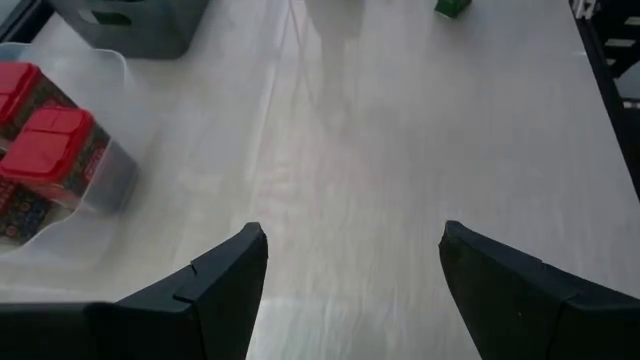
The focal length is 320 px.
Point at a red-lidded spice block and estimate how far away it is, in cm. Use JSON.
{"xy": [50, 161], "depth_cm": 23.9}
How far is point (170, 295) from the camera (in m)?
0.061
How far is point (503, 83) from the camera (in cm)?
38.5
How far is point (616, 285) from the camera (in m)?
0.279
